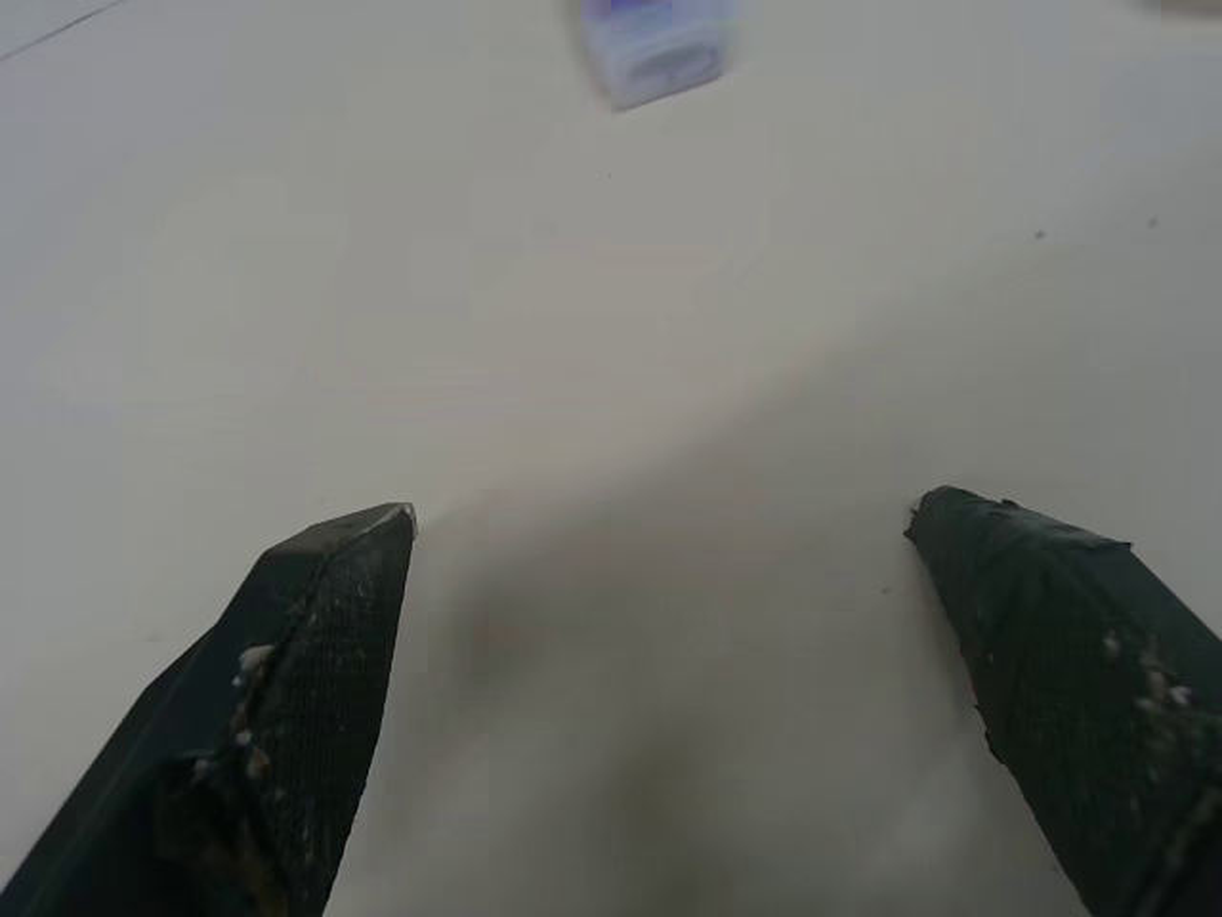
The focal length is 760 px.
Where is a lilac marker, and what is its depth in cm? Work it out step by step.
Pixel: (653, 44)
Edges: (583, 55), (730, 55)
Apparent span = 730 − 583 = 147 px
Physical span ≈ 3.0 cm
Distance = focal length × physical span ÷ apparent span = 760 × 3.0 ÷ 147 = 15.5 cm
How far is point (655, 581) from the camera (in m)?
0.106
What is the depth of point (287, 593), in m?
0.069
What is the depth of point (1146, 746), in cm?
6.0
